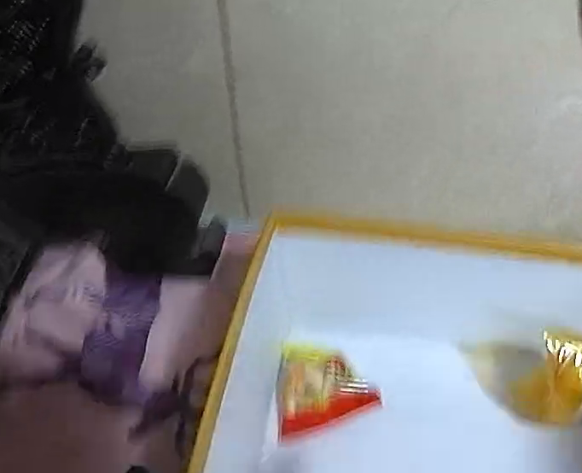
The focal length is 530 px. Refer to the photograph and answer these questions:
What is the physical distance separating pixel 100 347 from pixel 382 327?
8.91 inches

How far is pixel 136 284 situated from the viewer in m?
0.453

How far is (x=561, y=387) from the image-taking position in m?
0.294

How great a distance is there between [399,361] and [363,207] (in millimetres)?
165

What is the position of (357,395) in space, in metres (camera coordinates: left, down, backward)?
(-0.042, 0.102, -0.326)

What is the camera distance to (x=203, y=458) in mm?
210

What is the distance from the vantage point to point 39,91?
34.4 centimetres

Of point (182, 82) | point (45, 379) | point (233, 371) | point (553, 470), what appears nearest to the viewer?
point (233, 371)

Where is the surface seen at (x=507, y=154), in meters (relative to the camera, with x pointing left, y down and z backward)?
(-0.181, -0.075, -0.420)

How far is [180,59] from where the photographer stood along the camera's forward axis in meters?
0.407

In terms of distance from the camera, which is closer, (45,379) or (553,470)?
(553,470)

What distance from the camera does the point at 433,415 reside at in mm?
335

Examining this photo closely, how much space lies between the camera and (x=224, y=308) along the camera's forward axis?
1.397ft

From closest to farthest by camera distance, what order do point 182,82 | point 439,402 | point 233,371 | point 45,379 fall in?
point 233,371 < point 439,402 < point 45,379 < point 182,82

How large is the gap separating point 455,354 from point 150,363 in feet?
0.765

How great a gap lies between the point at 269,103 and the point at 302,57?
0.167ft

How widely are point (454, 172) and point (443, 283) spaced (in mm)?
152

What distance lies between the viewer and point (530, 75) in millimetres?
368

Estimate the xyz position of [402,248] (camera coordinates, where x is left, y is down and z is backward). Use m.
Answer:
(-0.067, 0.006, -0.315)

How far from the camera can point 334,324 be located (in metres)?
0.379

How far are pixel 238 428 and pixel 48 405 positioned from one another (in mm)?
195

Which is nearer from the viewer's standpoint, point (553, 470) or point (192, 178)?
point (553, 470)

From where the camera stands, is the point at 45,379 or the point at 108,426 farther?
the point at 45,379
